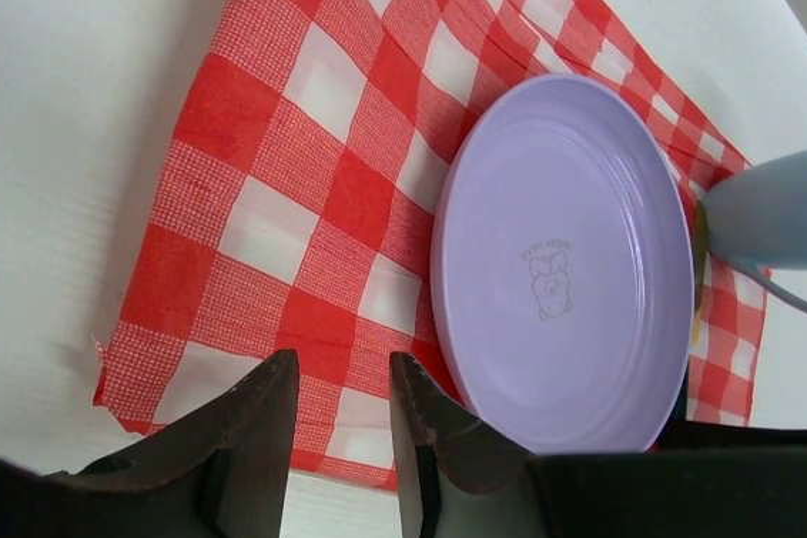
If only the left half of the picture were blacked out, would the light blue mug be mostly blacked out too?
no
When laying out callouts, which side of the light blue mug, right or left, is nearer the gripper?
left
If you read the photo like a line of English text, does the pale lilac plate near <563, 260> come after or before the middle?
after
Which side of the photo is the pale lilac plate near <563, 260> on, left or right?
right
